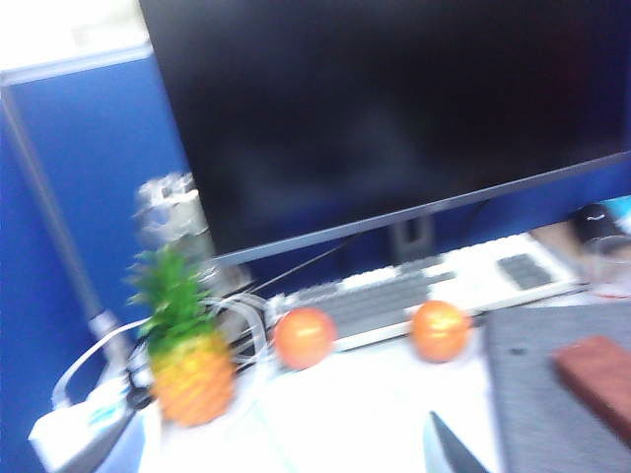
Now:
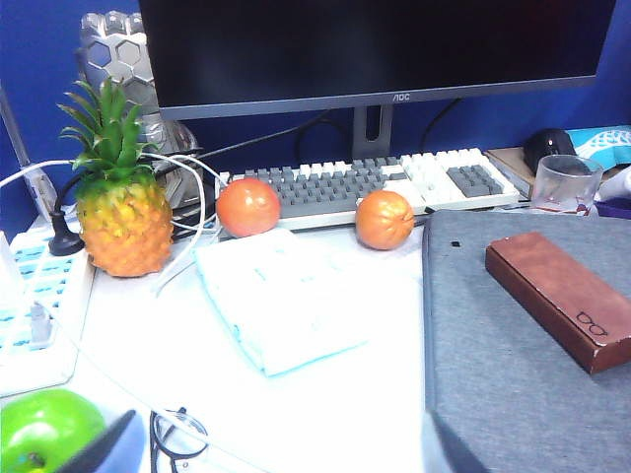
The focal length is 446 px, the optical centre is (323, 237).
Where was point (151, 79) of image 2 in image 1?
[205, 230]
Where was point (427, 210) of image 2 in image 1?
[482, 312]
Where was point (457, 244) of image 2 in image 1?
[520, 352]
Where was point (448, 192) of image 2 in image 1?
[500, 286]
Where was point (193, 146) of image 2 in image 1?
[245, 282]
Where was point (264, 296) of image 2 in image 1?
[331, 442]
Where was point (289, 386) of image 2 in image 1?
out of view
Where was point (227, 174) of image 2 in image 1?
[276, 298]
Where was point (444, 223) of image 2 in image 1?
[502, 327]
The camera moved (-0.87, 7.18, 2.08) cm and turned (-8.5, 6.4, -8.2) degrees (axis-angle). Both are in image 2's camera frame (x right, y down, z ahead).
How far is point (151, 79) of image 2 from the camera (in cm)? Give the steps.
Match in image 1: (205, 230)
Lens distortion: small
Corrected for the turn = (205, 230) rotated by (8.5, -6.4, 8.2) degrees = (155, 140)
Shift in y = 140 - 79 = 61 px
Pixels from centre = 140 - 237 = -97 px
Depth = (focal length · move down - pixels from centre · move ahead) / shift = (446 · 7.18 - (-97) · 2.08) / 61 = (3202.28 - (-201.76)) / 61 = 3404.04 / 61 = 55.8 cm
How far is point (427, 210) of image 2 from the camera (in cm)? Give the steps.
Match in image 1: (482, 312)
Lens distortion: small
Corrected for the turn = (482, 312) rotated by (8.5, -6.4, 8.2) degrees = (419, 261)
Shift in y = 261 - 210 = 51 px
Pixels from centre = 261 - 237 = 24 px
Depth = (focal length · move down - pixels from centre · move ahead) / shift = (446 · 7.18 - 24 · 2.08) / 51 = (3202.28 - 49.92) / 51 = 3152.36 / 51 = 61.8 cm
